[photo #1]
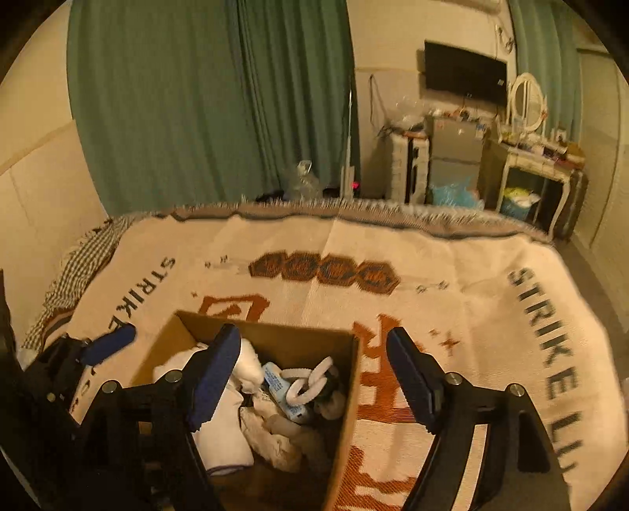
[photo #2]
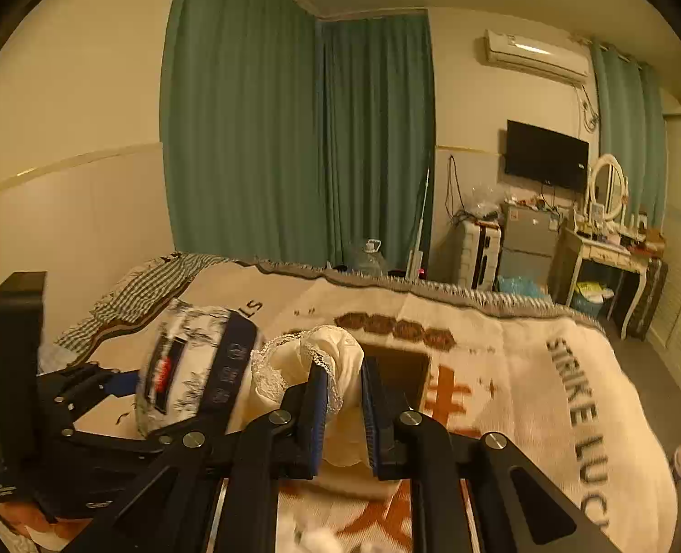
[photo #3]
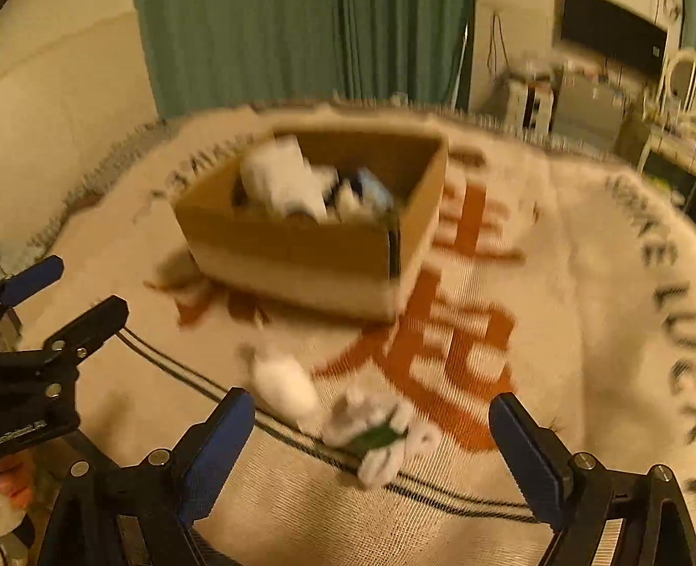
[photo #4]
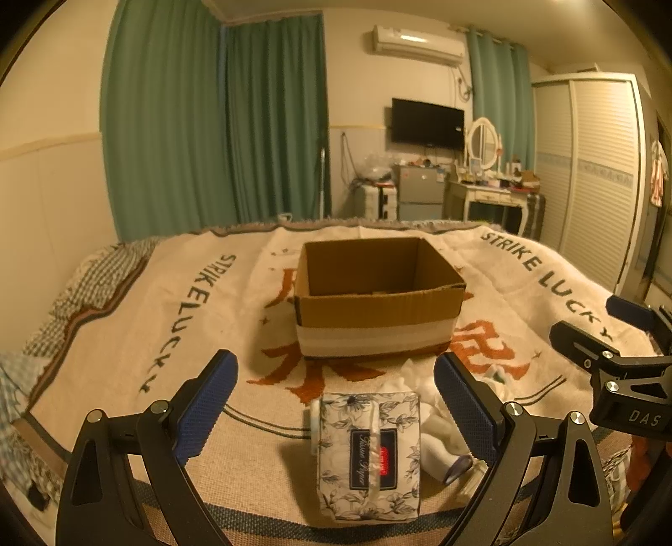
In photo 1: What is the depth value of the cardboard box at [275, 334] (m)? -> 0.231 m.
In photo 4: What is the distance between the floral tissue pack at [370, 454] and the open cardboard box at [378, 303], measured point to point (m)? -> 0.164 m.
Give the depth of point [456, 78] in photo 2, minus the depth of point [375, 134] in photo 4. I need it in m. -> -0.369 m.
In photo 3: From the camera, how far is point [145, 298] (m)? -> 0.309 m.
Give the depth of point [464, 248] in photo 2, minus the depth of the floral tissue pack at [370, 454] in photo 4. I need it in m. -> 1.539 m.
